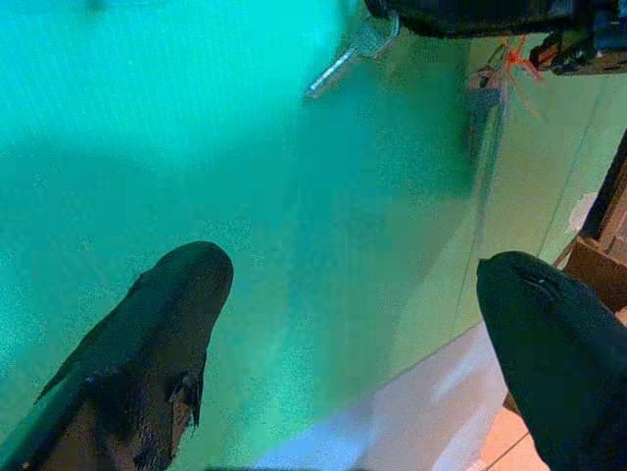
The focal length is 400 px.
1. How far is it from the silver key at [339, 64] over to the surface at [66, 176]?
10.5 cm
2. How far is it from the surface at [407, 377] over to the surface at [176, 436]?
30.9 cm
3. How far is it from the surface at [456, 72] over to the surface at [340, 157]?
8.0 cm
4. How far is it from the surface at [613, 322] over to the surface at [322, 214]?
14.0 cm
5. How far off is the surface at [456, 72] from whoever took this picture?
20.5 cm
6. I'm trying to tell which is farther from the camera, the surface at [340, 157] or the silver key at [339, 64].
The surface at [340, 157]
